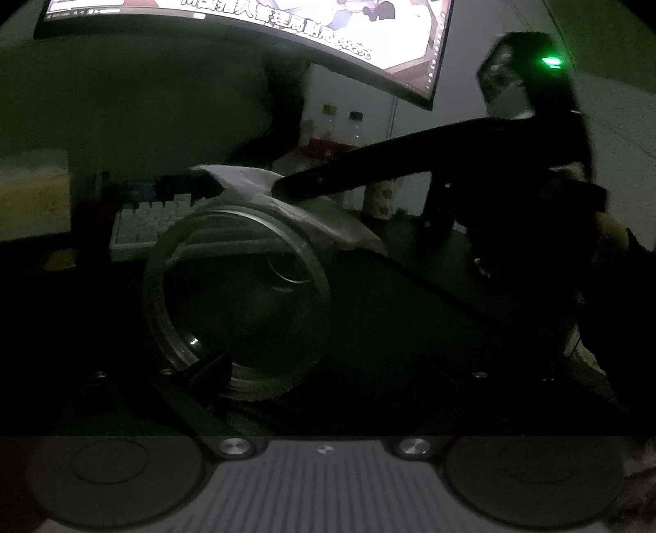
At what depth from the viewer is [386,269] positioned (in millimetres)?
400

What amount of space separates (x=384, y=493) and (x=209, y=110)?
622 mm

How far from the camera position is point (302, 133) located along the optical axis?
61.9 cm

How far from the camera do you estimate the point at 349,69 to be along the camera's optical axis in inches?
14.03

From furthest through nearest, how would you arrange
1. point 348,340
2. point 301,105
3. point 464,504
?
point 301,105 → point 348,340 → point 464,504

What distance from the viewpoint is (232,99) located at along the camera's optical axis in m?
0.490

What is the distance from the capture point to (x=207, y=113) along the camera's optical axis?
47.7 centimetres

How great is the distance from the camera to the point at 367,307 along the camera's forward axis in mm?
293

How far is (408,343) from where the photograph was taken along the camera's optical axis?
25.0 cm

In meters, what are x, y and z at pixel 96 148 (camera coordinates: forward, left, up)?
(0.384, 0.410, 0.258)

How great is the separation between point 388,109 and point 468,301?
612mm

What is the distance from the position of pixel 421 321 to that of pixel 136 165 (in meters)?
0.531

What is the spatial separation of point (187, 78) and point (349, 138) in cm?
37.5

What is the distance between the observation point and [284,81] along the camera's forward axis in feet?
1.694

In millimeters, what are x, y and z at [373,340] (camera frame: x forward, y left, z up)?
(246, -33, -34)

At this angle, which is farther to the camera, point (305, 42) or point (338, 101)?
point (338, 101)

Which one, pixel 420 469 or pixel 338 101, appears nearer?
pixel 420 469

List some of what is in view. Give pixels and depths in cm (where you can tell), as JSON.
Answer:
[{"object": "lit monitor", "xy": [369, 37], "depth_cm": 33.3}, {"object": "clear jar", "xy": [238, 295]}]
